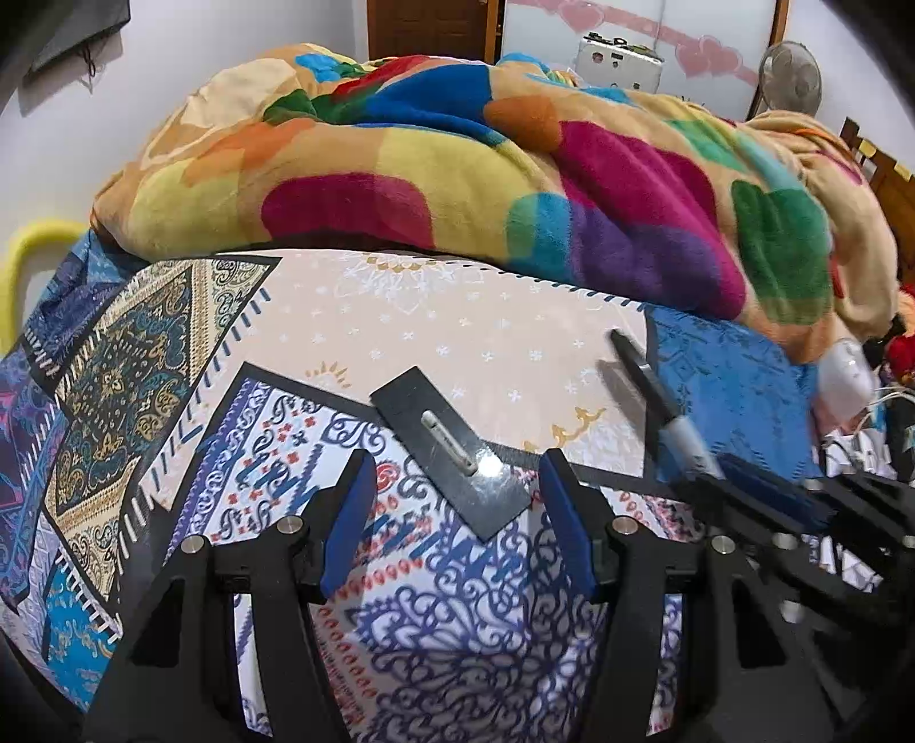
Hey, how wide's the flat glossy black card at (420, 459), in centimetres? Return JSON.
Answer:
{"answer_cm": 2.4}
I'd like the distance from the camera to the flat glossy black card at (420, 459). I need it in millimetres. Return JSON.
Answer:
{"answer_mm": 128}
